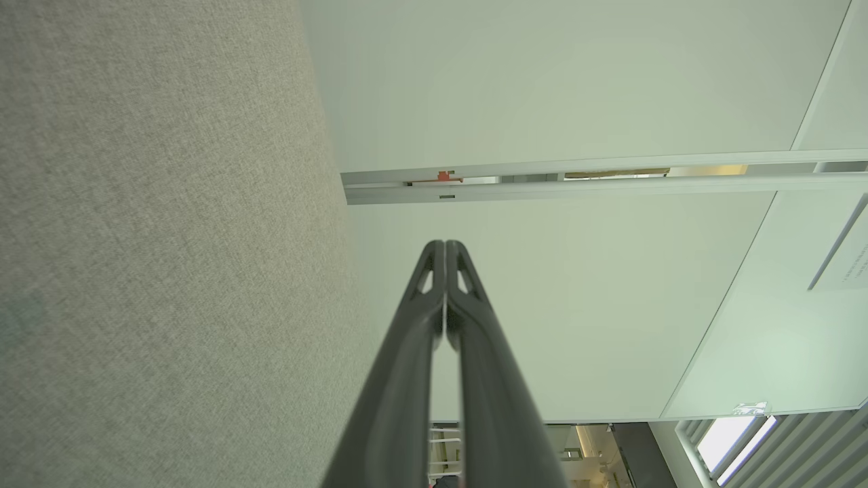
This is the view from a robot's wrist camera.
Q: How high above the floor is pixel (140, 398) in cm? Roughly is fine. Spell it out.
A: Zero centimetres.
